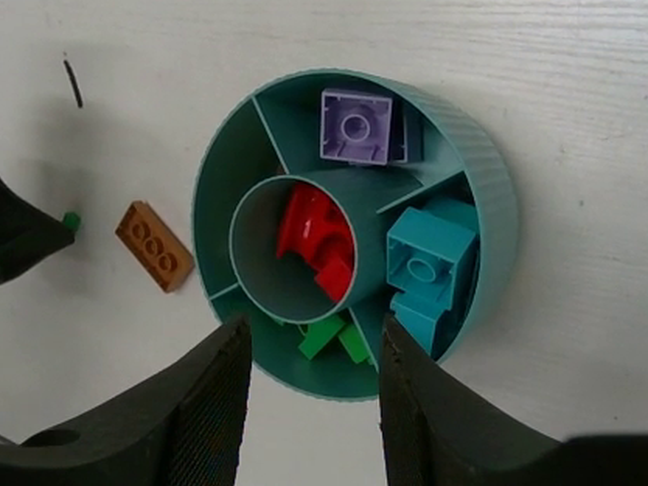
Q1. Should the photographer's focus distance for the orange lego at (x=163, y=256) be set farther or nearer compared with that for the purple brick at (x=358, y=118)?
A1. farther

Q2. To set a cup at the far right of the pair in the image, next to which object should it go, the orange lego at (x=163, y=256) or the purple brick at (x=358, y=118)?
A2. the purple brick

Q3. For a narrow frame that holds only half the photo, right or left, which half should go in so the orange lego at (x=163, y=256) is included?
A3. left

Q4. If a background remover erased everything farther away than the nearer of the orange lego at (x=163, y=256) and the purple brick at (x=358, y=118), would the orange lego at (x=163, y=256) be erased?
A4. yes

